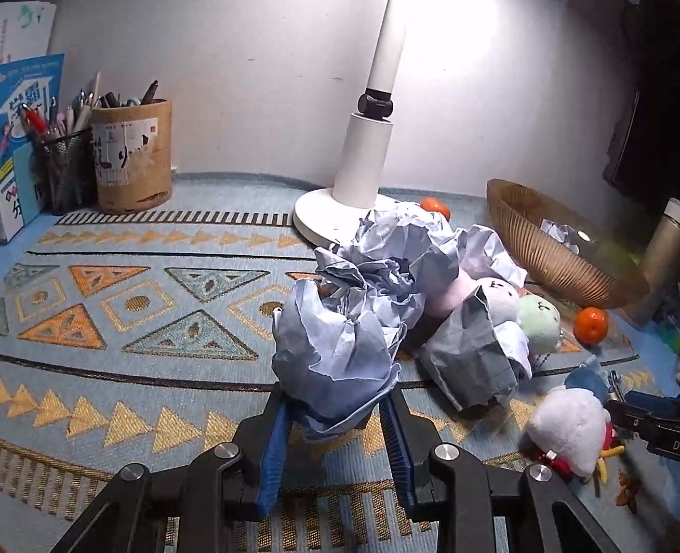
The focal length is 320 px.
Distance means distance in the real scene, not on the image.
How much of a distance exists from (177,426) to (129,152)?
27.7 centimetres

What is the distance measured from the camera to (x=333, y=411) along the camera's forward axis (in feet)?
0.320

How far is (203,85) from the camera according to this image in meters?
0.313

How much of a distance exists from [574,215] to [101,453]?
64.3cm

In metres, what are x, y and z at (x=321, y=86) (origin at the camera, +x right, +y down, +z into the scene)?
(-0.021, -0.232, 0.340)

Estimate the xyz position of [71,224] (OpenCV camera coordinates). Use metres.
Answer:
(-0.302, -0.069, 0.264)

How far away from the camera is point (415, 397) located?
17.8 cm

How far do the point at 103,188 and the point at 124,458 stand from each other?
29.4 cm

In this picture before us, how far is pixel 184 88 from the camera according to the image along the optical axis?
30.9 centimetres

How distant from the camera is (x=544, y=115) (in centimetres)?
37.5

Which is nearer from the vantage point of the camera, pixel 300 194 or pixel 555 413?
pixel 555 413

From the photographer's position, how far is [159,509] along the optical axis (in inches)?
2.10

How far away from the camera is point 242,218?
321mm

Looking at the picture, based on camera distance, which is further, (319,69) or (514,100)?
(514,100)

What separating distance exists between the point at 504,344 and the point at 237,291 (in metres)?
0.182

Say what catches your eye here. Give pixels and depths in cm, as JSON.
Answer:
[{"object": "patterned mat", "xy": [139, 294], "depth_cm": 20.2}, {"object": "lamp", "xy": [362, 170], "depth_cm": 32.8}, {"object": "bowl", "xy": [560, 268], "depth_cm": 27.0}]

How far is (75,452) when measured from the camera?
0.329ft

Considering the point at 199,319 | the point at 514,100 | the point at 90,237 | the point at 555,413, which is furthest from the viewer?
the point at 514,100
